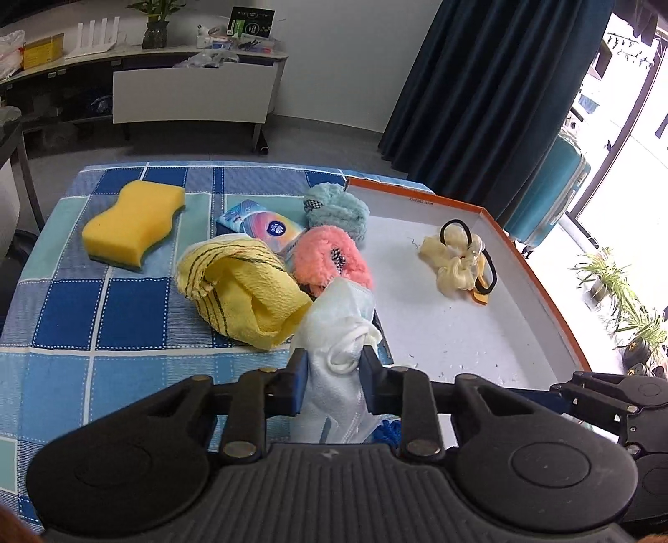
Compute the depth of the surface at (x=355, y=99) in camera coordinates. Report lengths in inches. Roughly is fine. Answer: roughly 51 inches
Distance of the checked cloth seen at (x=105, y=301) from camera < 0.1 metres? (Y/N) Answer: N
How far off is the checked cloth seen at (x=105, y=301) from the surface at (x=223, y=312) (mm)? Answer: roughly 100 millimetres
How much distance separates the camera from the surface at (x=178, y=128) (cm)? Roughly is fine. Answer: roughly 107 centimetres
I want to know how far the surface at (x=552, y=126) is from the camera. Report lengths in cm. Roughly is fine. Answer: roughly 67 centimetres
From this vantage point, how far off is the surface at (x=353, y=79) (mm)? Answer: roughly 1204 millimetres
